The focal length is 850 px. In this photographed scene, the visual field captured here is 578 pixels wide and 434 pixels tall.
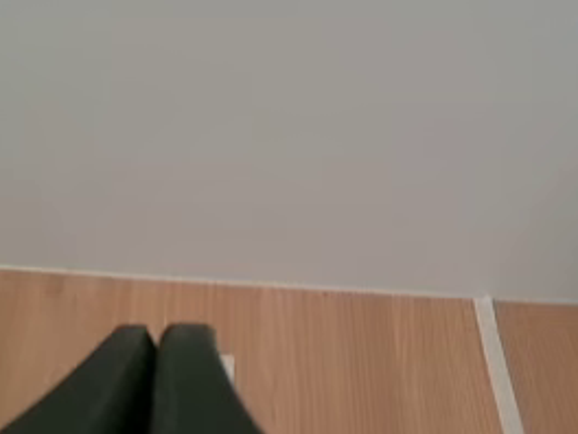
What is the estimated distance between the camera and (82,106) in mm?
464

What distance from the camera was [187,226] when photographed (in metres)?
0.525

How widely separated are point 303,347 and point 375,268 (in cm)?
6.9

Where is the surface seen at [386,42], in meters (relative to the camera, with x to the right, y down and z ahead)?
(0.050, -0.091, 0.437)

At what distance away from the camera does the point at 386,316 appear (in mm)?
548

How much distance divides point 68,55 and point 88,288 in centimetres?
16.6

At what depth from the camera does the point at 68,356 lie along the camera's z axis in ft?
1.654

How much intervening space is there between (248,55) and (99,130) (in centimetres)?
9.9

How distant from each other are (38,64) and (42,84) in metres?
0.013

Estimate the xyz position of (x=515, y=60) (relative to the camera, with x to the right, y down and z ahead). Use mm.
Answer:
(119, -83, 445)

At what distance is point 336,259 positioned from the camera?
544 millimetres

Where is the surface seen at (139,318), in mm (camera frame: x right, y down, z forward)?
(-93, 62, 530)

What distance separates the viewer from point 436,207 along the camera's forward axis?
513 millimetres

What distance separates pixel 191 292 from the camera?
548 mm

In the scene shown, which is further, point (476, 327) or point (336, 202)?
point (476, 327)

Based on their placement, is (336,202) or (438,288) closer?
(336,202)

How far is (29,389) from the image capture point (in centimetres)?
48.5

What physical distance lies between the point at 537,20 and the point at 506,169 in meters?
0.098

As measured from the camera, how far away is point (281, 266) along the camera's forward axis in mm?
547

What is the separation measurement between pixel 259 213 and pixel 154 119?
0.298ft
